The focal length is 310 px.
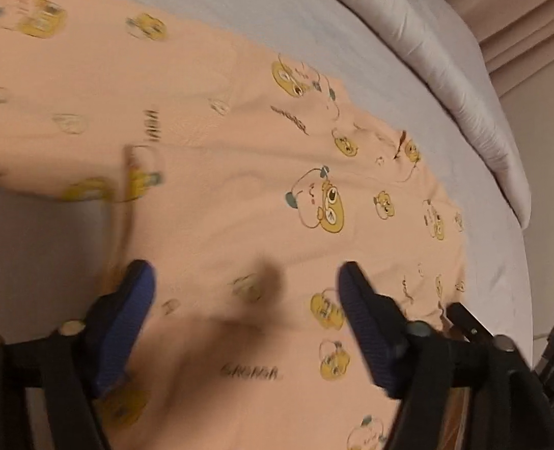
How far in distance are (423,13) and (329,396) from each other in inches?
27.58

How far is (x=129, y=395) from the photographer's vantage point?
9.4 cm

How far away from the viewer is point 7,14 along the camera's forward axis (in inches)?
3.36

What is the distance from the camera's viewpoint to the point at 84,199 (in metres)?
0.11

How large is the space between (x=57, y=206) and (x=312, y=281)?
5.05 inches

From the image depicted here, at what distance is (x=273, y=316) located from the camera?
0.14m

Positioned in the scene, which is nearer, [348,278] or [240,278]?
[348,278]

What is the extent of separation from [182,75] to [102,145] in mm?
65

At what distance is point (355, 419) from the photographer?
0.515 ft

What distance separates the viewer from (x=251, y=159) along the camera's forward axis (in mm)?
162

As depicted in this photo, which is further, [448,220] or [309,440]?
[448,220]

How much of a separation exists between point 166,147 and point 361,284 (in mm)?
101

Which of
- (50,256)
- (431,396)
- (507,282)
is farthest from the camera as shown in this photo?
(507,282)

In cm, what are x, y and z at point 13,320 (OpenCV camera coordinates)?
(-9.1, 3.8, 7.8)

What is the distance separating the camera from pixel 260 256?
149 mm

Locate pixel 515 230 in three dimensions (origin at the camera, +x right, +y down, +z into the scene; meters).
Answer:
(0.631, 0.038, 0.647)

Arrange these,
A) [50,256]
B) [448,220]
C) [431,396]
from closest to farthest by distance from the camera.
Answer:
1. [431,396]
2. [50,256]
3. [448,220]

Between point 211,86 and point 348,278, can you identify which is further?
point 211,86

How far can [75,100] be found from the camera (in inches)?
4.23

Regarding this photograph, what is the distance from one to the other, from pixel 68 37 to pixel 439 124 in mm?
477

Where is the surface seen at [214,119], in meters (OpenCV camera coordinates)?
(-0.032, -0.055, 0.154)

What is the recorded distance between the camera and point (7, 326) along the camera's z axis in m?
0.08

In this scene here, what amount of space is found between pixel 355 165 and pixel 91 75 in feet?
0.60
